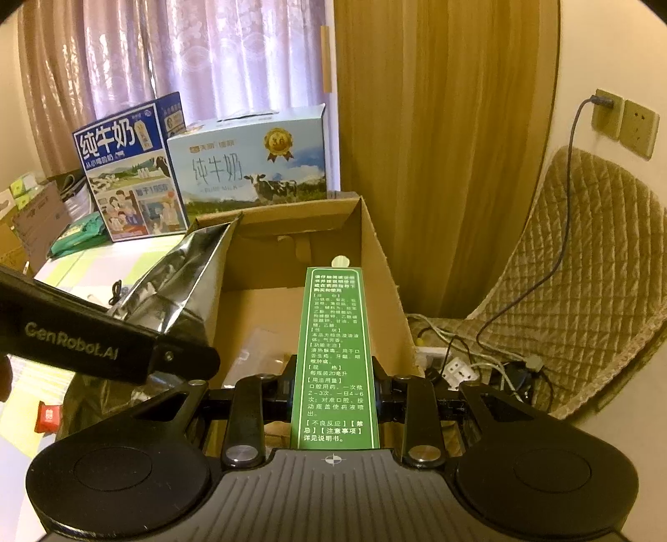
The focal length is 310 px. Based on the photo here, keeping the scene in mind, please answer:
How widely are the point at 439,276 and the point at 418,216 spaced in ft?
0.68

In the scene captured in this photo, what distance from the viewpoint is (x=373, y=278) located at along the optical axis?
0.35 metres

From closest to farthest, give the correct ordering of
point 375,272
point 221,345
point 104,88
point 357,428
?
point 357,428
point 375,272
point 221,345
point 104,88

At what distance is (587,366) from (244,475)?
58.4 centimetres

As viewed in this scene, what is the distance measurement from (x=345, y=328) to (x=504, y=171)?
705mm

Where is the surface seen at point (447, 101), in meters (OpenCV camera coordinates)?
(0.231, -0.379, 0.520)

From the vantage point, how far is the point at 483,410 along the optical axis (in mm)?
70

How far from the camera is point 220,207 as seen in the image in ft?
1.74

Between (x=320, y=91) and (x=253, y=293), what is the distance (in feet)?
3.72

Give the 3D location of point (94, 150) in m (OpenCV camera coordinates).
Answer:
(-0.463, -0.267, 0.427)

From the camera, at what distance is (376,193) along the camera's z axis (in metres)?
0.66

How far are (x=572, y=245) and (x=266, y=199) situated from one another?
1.910 ft

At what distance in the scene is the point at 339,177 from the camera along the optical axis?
0.63m

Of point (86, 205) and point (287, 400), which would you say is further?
point (86, 205)

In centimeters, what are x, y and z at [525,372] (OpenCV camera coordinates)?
(42.6, 18.8, 58.2)

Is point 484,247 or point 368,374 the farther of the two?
point 484,247

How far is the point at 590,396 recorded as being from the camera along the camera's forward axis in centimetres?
37.3

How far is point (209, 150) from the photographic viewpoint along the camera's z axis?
0.46m

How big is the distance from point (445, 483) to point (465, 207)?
29.28 inches

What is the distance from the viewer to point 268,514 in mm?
41

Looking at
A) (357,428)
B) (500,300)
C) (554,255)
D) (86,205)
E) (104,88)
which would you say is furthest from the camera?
(86,205)

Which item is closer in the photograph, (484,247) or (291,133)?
(291,133)

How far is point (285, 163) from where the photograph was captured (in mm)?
476
